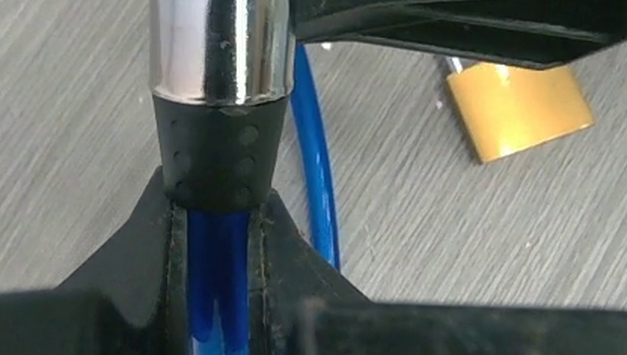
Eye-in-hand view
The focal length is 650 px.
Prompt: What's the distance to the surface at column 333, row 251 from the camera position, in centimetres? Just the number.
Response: 31.0

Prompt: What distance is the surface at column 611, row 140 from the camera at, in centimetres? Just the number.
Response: 32.9

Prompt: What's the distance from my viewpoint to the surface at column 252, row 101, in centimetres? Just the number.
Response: 10.3

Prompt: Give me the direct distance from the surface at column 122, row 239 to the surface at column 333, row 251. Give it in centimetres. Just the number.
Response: 21.5

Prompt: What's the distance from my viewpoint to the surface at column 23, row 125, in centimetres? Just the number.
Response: 31.1

